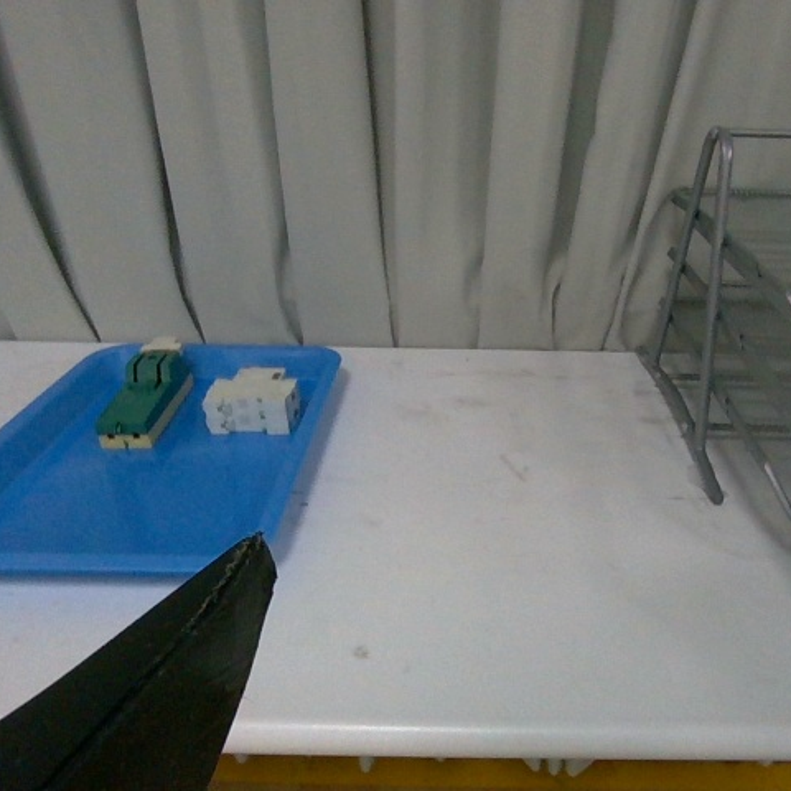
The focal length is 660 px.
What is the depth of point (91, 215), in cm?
65.2
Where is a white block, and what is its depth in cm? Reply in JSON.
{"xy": [254, 406], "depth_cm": 58.1}
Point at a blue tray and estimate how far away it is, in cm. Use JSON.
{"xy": [42, 496], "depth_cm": 51.7}
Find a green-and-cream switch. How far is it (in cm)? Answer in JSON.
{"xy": [142, 402], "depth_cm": 59.1}
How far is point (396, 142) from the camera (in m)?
0.612
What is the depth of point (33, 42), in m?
0.567
